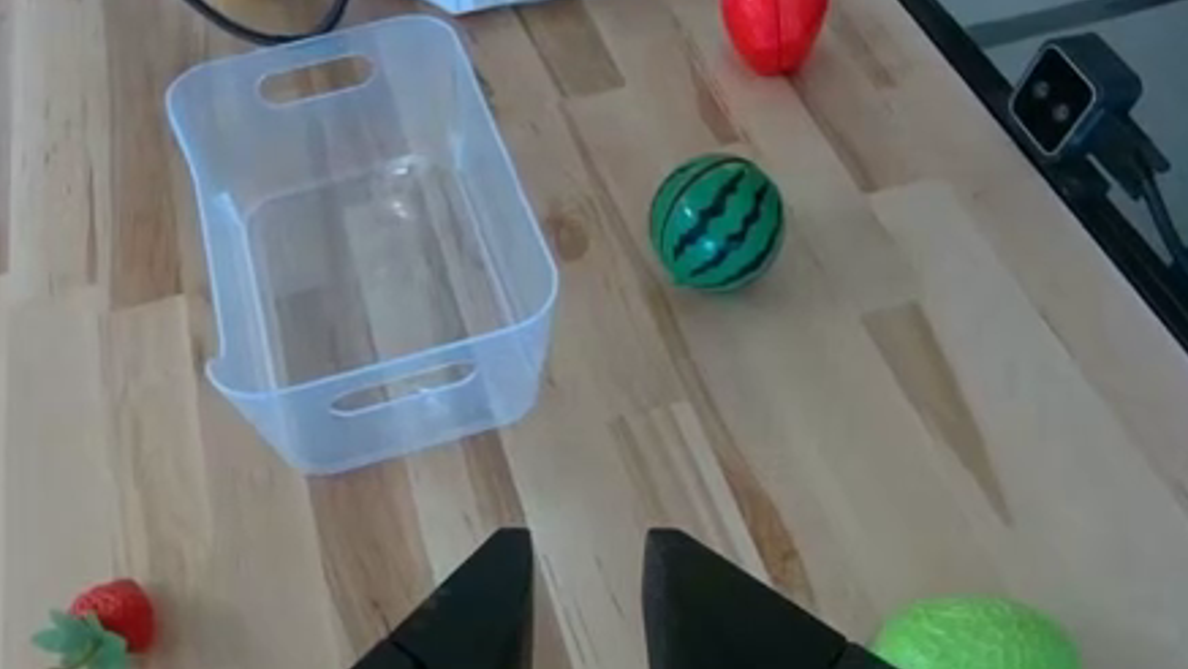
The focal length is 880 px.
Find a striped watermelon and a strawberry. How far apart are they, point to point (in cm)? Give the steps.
Striped watermelon: pixel (719, 199), depth ~ 39.4 cm
Strawberry: pixel (101, 632), depth ~ 33.2 cm
Difference in the image plane ~ 30.5 cm
Depth difference = 39.4 - 33.2 = 6.2 cm
Total distance = sqrt(difference in the image plane**2 + depth difference**2) = sqrt(30.5**2 + 6.2**2) = 31.1 cm
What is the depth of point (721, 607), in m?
0.08
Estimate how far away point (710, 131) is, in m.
0.49
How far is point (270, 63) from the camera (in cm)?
43.3
